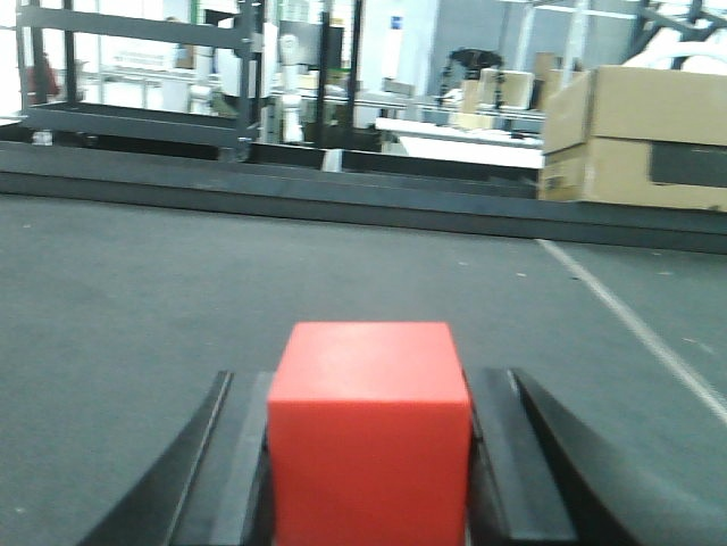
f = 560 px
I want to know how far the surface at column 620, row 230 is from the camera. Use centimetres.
The depth is 109.7 cm.
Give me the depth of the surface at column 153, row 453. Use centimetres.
It's 45.7 cm away.
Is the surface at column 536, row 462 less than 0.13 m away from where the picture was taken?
yes
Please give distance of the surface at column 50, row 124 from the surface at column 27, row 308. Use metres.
That's roughly 1.297 m.
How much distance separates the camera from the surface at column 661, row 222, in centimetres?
108.5 cm or so.
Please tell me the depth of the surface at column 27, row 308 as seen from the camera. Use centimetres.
65.8 cm or so.
